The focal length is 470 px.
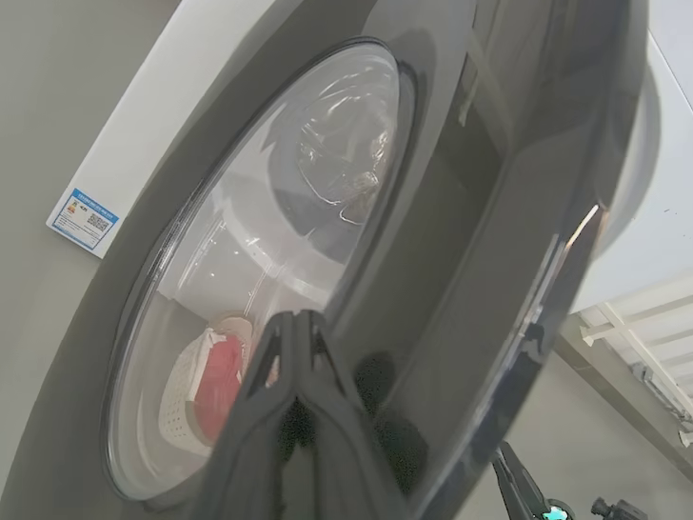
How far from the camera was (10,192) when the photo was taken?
0.673 metres

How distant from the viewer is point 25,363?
1.960ft

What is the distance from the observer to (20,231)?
66.3 cm

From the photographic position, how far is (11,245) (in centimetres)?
64.5

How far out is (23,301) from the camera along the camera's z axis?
0.626 meters

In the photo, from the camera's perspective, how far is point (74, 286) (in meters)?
0.687
